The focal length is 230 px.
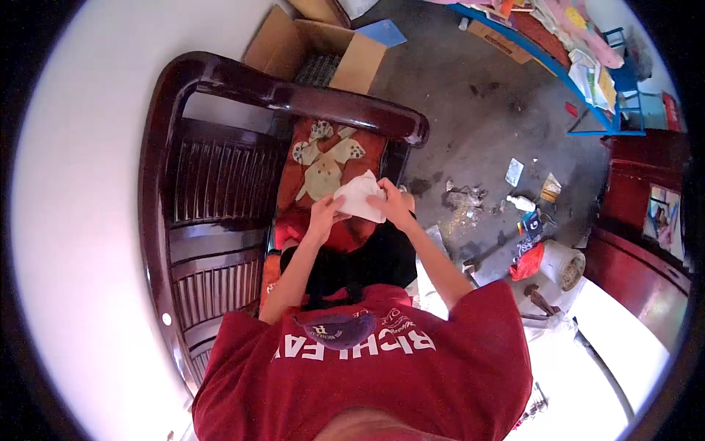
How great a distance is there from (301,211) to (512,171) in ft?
3.910

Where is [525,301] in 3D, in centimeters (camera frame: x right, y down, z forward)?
(113.5, 56.7, 108.5)

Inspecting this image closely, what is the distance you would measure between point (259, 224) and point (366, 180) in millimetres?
551

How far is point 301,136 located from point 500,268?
1.350m

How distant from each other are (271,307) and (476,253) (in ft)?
3.937

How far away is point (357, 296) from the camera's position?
0.492 metres

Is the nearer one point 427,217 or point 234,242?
point 234,242

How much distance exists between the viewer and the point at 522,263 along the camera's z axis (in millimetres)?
1125

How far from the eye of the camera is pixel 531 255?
1110 millimetres

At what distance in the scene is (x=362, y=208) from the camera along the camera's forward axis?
54.9 centimetres

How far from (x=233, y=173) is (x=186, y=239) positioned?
279 mm

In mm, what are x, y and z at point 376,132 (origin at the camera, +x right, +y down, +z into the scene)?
(86, -308, 784)

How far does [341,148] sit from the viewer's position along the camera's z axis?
80.6 cm

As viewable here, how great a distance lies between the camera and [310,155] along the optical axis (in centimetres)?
86.4

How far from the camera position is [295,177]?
35.20 inches

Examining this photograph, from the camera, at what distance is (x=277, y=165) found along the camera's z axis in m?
0.862

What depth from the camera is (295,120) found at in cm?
81.5

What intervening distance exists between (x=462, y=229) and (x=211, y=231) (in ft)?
4.073

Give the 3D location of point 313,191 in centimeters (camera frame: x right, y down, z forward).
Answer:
(-16.1, -10.0, 90.4)
